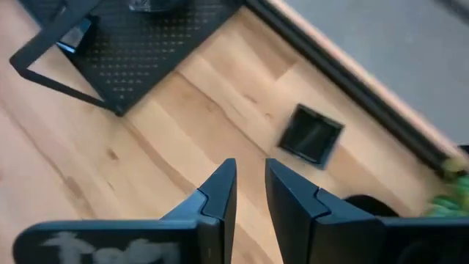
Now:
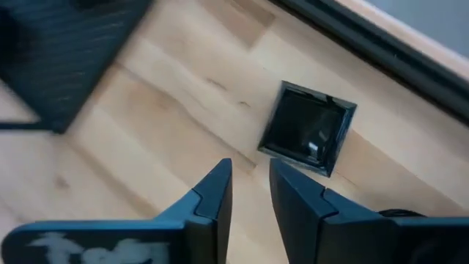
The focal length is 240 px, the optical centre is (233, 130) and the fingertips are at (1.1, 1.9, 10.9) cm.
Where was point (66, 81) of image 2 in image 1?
[131, 77]
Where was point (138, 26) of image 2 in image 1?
[197, 47]
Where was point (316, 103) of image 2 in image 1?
[318, 122]
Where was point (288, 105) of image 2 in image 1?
[299, 120]
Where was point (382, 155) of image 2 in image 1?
[357, 163]
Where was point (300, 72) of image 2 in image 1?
[309, 99]
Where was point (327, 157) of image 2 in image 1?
[322, 159]
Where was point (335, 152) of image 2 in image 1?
[327, 156]
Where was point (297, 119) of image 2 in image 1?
[305, 131]
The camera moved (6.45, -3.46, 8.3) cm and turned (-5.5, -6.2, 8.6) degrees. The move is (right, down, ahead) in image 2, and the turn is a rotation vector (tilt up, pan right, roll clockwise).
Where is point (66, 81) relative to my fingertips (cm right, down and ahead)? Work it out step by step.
In image 1: (131, 77)
Lens distortion: small
Without the rotation = (131, 77) rotated by (5.5, 6.2, -8.6) degrees = (150, 69)
Disparity in x = 150 − 66 = 84 px
Pixels from centre = 150 − 233 = -83 px
Depth = (focal length × move right − pixels from centre × move ahead) / disparity = (240 × 6.45 − (-83) × 8.3) / 84 = (1548 − (-688.9)) / 84 = 2236.9 / 84 = 26.6 cm
Right of the camera ≈ -18.8 cm
Down from the camera ≈ -5.5 cm
Offset = (right, down, depth) − fingertips = (-18.8, -5.5, 26.6) − (1.1, 1.9, 10.9) = (-19.9, -7.4, 15.7) cm
If I closed now, would that point be between the fingertips? no
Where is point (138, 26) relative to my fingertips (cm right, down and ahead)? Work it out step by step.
In image 1: (197, 47)
Lens distortion: small
Without the rotation = (197, 47) rotated by (5.5, 6.2, -8.6) degrees = (208, 26)
Disparity in x = 208 − 138 = 70 px
Pixels from centre = 208 − 233 = -25 px
Depth = (focal length × move right − pixels from centre × move ahead) / disparity = (240 × 6.45 − (-25) × 8.3) / 70 = (1548 − (-207.5)) / 70 = 1755.5 / 70 = 25.1 cm
Right of the camera ≈ -10.1 cm
Down from the camera ≈ -10.9 cm
Offset = (right, down, depth) − fingertips = (-10.1, -10.9, 25.1) − (1.1, 1.9, 10.9) = (-11.2, -12.8, 14.2) cm
If I closed now, would that point be between the fingertips? no
